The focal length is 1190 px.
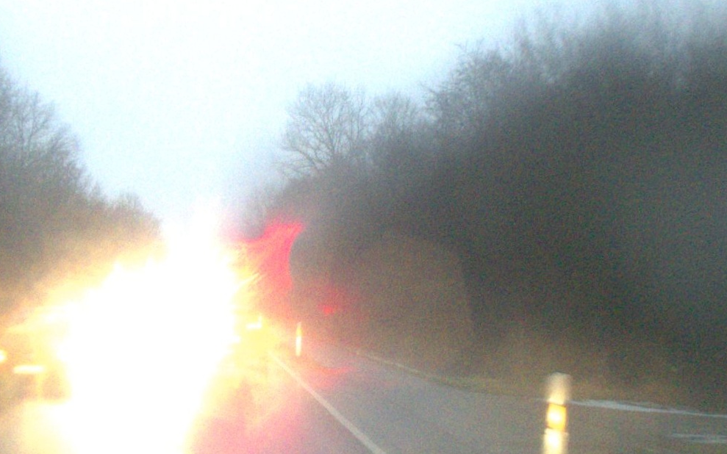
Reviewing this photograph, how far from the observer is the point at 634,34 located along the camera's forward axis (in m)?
28.1

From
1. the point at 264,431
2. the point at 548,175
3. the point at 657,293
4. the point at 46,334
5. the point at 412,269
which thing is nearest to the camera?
the point at 46,334

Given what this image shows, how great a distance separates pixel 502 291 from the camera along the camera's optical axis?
31.8ft

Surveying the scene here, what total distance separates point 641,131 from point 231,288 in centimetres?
1053

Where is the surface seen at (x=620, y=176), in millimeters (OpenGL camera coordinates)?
(6582, 1212, -31527)

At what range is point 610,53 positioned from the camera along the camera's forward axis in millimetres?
27762

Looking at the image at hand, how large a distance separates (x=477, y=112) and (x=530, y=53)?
4125mm

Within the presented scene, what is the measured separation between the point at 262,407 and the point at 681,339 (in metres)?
11.5

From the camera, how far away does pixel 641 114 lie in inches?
1117

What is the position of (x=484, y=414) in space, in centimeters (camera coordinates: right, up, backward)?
(97, -144, -962)

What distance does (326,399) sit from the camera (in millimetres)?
20059

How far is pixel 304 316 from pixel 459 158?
24.1ft

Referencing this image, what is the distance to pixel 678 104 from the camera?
27145 mm

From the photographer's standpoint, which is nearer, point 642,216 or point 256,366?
point 256,366

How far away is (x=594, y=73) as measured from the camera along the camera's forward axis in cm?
2721

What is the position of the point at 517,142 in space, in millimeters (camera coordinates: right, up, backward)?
(4420, 2298, -34994)

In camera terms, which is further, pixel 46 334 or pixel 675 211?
pixel 675 211

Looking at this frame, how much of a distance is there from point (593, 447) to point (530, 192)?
30.0 m

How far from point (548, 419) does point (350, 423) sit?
6.87 metres

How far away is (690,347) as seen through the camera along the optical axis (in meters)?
29.6

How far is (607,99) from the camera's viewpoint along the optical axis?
28.7m

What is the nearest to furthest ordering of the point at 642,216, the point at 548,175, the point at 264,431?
the point at 264,431
the point at 642,216
the point at 548,175

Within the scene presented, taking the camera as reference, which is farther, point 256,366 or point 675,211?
point 675,211
